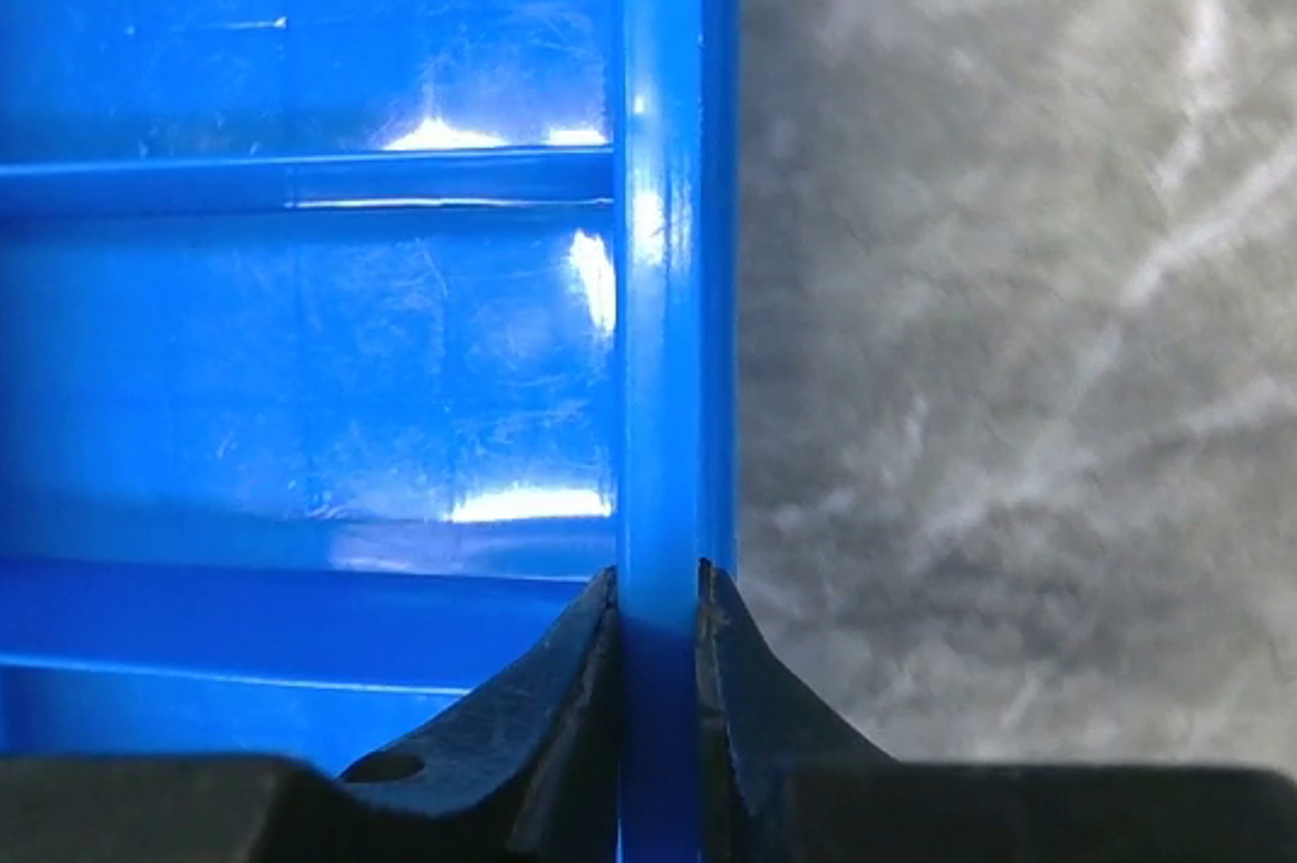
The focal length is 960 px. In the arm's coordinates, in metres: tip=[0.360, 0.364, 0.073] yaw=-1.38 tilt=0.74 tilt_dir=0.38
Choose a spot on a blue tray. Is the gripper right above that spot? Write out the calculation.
Blue tray: pixel (318, 212)
Where the gripper would land: (717, 523)
Offset right in the picture ≈ -0.084 m
Offset up in the picture ≈ 0.066 m
Picture right, in the arm's axes = (cos(yaw), sin(yaw)) = (cos(-1.38), sin(-1.38)) = (0.190, -0.982)
Picture up, in the arm's axes = (-sin(yaw), cos(yaw)) = (0.982, 0.190)
Move = offset right × picture right + offset up × picture up = -0.084 × (0.190, -0.982) + 0.066 × (0.982, 0.190) = (0.049, 0.095) m
Goal = tip + move = (0.360, 0.364) + (0.049, 0.095) = (0.409, 0.459) m
Length of the move = √(0.049² + 0.095²) = 0.107 m
Lined up (within 0.02 m)? 0.107 ≥ 0.02, so no
